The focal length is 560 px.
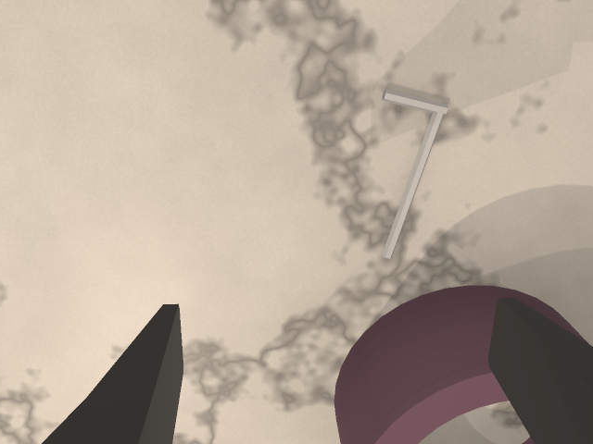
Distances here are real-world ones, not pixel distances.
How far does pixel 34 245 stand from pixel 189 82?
7.9 centimetres

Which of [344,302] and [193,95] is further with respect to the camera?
[344,302]

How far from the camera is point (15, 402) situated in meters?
0.214

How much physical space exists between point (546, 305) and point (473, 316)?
3.8cm

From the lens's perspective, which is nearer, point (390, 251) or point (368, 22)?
point (368, 22)

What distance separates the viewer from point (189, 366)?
21.3 cm

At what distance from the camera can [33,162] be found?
17.9cm

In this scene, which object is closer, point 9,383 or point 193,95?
point 193,95

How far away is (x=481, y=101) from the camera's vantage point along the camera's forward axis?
0.595 feet

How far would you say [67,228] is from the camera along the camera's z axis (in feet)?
0.618

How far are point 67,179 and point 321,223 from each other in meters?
0.087

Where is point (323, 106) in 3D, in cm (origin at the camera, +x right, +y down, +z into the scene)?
(0.9, -3.7, 17.9)

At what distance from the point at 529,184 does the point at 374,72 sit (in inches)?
2.59

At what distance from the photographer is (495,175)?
19.1 centimetres

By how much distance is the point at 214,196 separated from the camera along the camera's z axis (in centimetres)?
18.8

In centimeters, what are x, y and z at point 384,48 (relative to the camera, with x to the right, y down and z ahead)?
(2.7, -5.3, 17.3)

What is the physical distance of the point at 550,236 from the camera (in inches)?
7.92

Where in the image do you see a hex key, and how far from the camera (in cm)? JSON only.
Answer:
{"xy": [420, 160], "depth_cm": 18.4}
